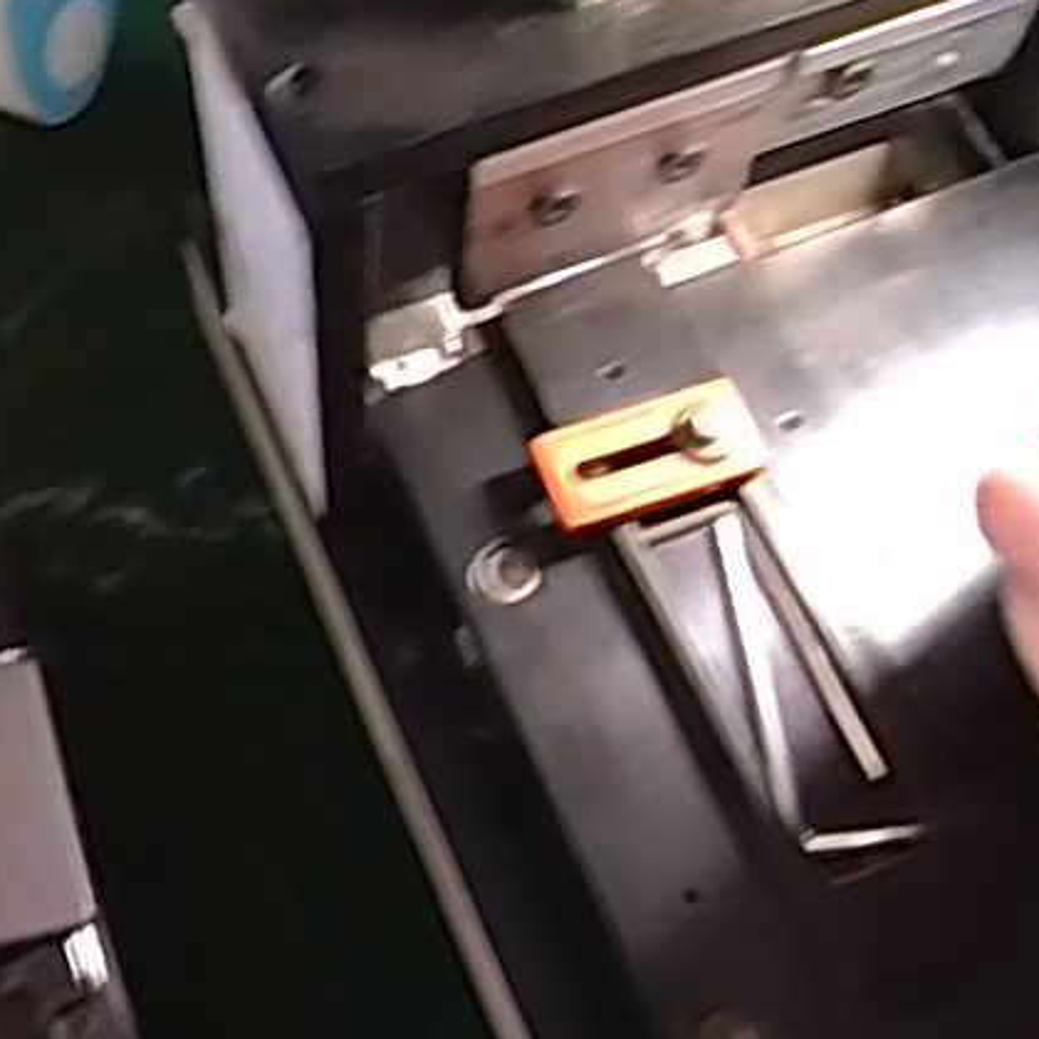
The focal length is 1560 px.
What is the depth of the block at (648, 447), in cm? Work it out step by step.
Opposite edges: (543, 494), (755, 426)
Physical size ≈ 4.2 cm
Apparent size = √((755 - 543)² + (494 - 426)²) = 223 px
Depth = focal length × physical size / apparent size = 1560 × 4.2 / 223 = 29.4 cm
